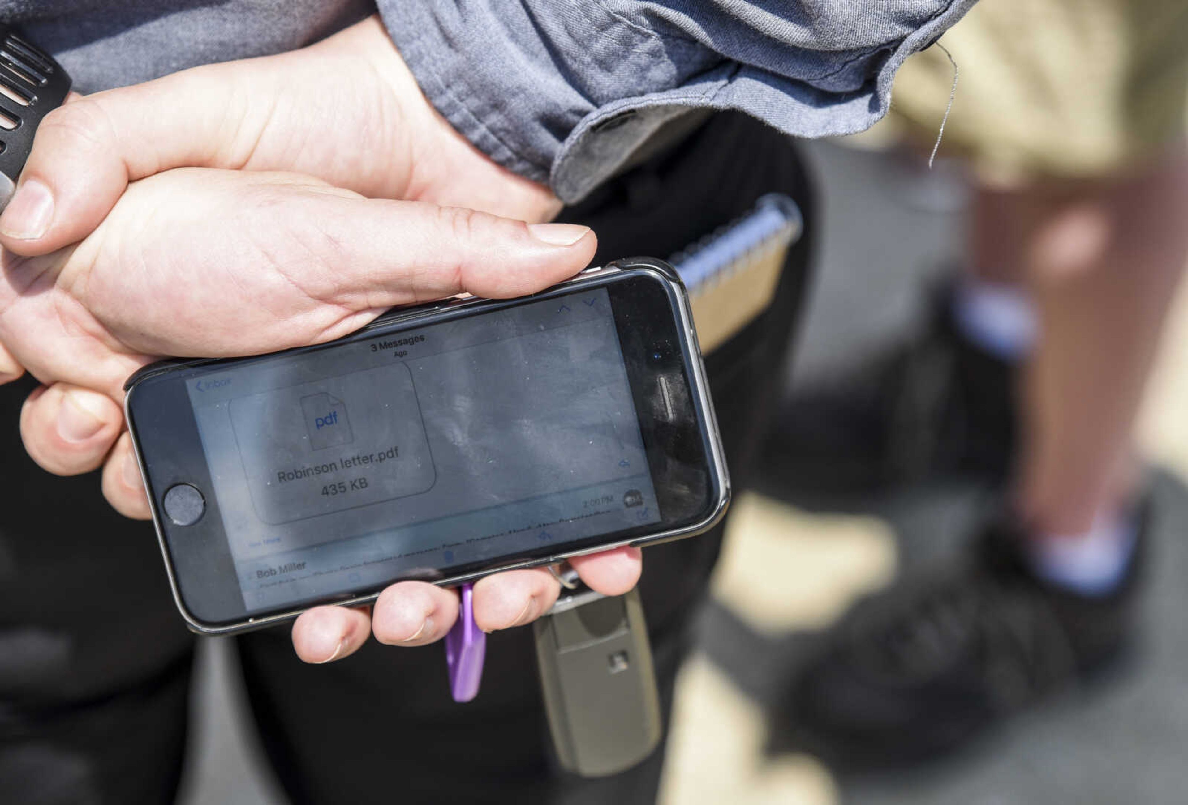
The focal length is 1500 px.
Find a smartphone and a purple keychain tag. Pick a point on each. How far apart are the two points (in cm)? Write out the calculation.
Smartphone: at (429, 448), depth ~ 37.6 cm
Purple keychain tag: at (466, 649), depth ~ 37.1 cm
Difference in the image plane ~ 5.1 cm
Depth difference = 37.6 - 37.1 = 0.5 cm
Total distance = sqrt(difference in the image plane**2 + depth difference**2) = sqrt(5.1**2 + 0.5**2) = 5.1 cm
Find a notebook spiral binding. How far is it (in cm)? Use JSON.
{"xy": [739, 242], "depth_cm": 38.4}
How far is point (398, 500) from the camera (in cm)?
37.8
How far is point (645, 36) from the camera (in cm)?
34.2
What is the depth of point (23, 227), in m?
0.34
